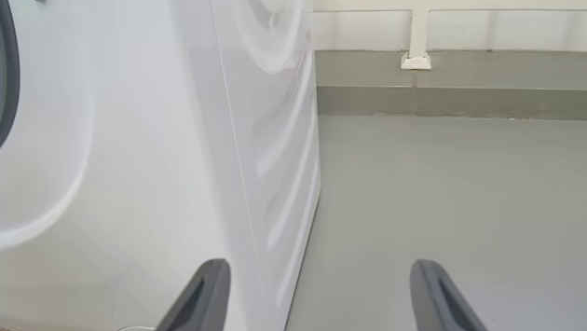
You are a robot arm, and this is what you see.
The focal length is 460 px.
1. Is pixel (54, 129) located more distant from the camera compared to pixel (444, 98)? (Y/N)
N
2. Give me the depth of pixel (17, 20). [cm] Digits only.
30
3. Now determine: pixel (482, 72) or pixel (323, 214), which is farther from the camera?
pixel (482, 72)
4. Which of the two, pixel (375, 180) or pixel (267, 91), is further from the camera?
pixel (375, 180)
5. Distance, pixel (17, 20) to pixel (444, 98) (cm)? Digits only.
82
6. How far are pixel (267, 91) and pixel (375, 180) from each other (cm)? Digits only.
43
